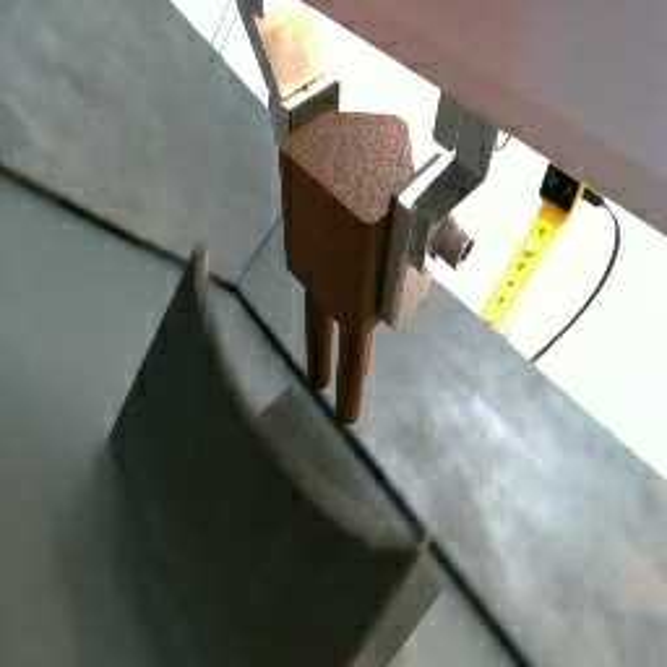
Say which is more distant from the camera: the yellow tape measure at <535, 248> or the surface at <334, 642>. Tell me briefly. The yellow tape measure at <535, 248> is the farther one.
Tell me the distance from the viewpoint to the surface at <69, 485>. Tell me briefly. The depth is 0.145 meters.
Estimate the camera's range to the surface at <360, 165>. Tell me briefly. It's 0.120 meters away.
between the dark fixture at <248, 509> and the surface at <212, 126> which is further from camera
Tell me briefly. I think the surface at <212, 126>.
